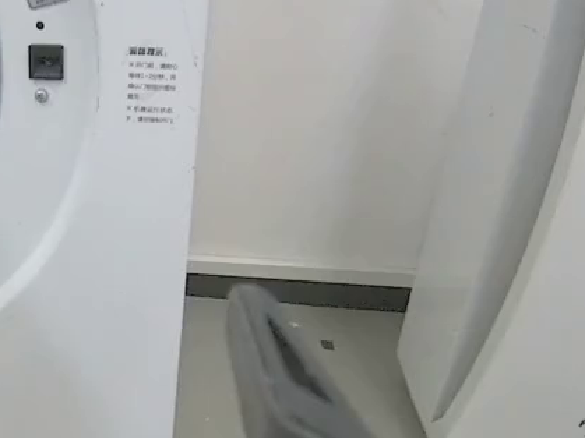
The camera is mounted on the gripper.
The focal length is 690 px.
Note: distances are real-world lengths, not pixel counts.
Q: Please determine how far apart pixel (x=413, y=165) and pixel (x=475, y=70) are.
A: About 24.4 cm
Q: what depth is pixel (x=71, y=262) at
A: About 45.8 cm
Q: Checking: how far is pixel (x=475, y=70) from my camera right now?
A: About 77.9 cm
